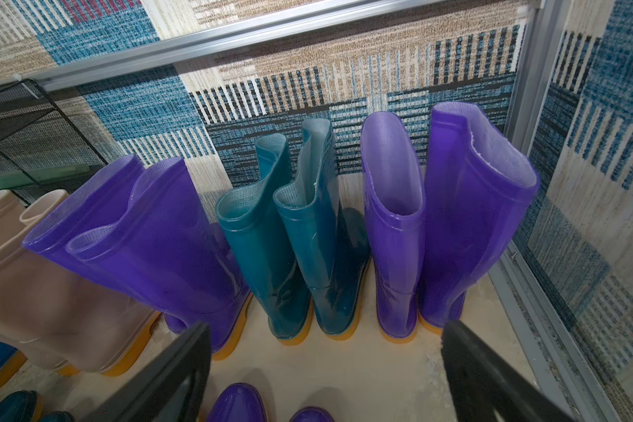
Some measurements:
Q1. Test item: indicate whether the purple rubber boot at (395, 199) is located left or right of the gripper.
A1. right

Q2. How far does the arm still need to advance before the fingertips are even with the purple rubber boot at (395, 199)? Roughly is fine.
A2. about 12 cm

